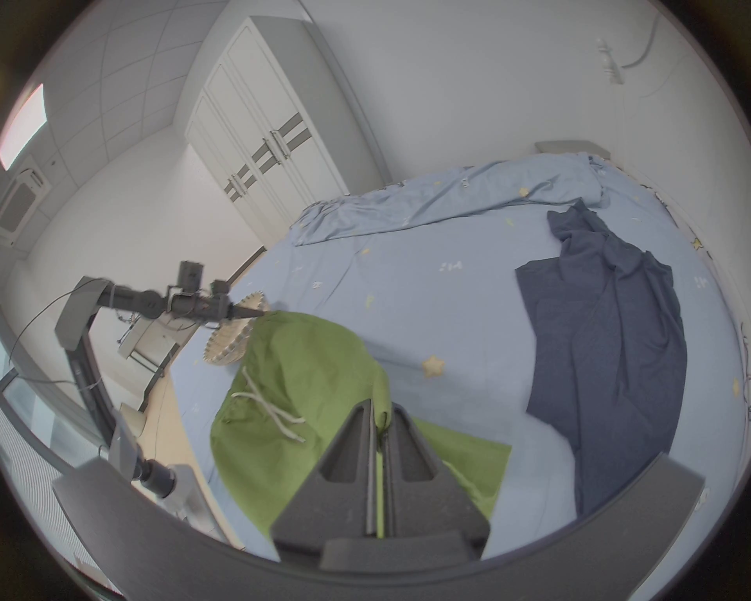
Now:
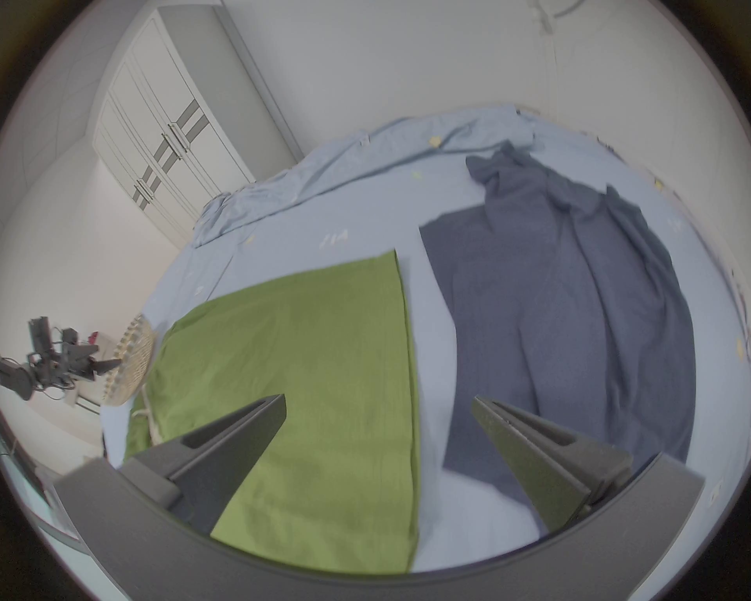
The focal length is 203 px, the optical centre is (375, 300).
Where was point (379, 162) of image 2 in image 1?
[477, 204]
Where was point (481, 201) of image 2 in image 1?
[557, 255]
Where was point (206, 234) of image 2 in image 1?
[310, 236]
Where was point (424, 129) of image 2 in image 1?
[515, 179]
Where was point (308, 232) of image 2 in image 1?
[425, 256]
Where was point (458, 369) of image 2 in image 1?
[535, 360]
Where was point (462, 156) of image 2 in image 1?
[544, 209]
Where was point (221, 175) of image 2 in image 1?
[317, 184]
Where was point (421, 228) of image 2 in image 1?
[516, 270]
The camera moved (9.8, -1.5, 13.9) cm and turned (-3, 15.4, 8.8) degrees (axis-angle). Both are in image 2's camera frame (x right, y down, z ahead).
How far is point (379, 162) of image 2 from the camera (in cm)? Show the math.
In image 1: (477, 204)
Lens distortion: too large to triangulate
Estimated depth ~ 43.1 cm
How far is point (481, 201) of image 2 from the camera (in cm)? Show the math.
In image 1: (557, 255)
Lens distortion: too large to triangulate
Estimated depth ~ 26.3 cm
